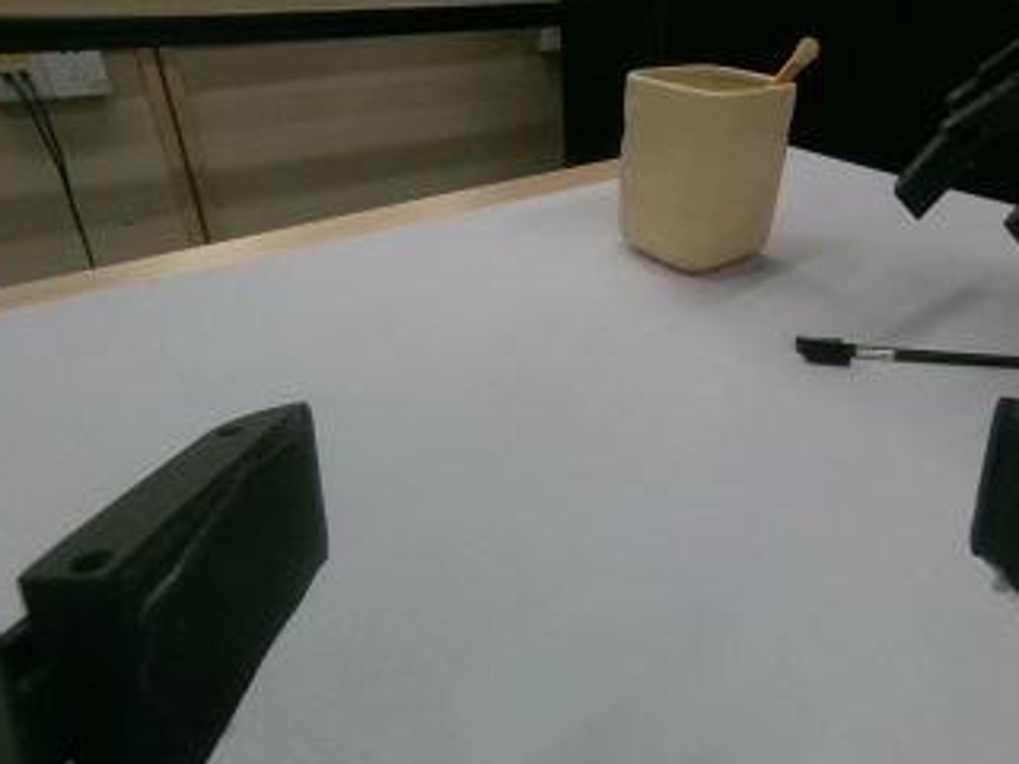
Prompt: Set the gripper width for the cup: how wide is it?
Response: roughly 98 millimetres

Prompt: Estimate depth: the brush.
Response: roughly 357 millimetres

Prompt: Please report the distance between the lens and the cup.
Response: roughly 395 millimetres

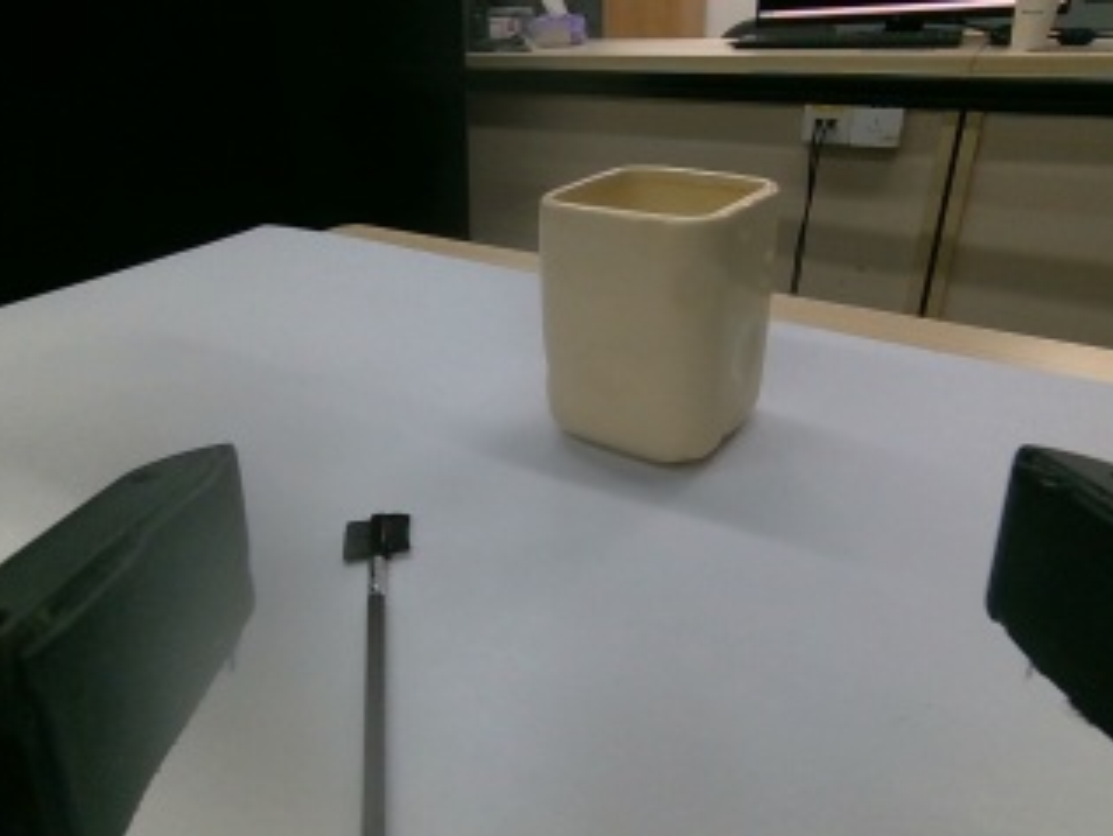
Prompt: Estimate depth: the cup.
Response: roughly 293 millimetres

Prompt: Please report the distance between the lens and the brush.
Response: roughly 238 millimetres

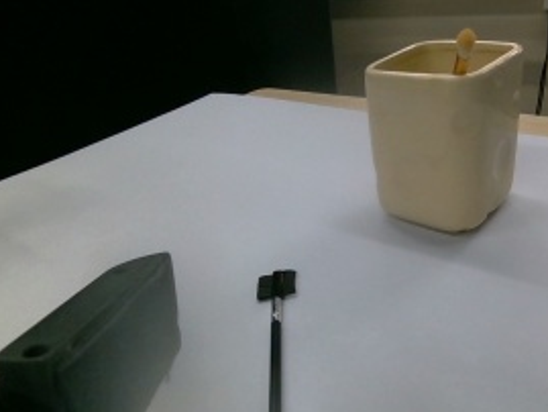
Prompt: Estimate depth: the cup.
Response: roughly 264 millimetres

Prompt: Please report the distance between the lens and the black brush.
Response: roughly 230 millimetres

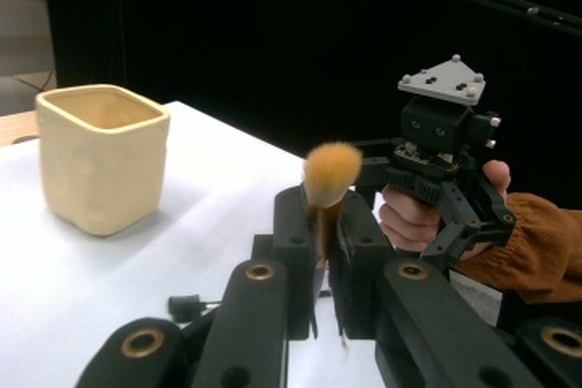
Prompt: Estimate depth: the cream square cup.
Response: roughly 270 millimetres

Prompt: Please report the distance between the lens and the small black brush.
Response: roughly 280 millimetres

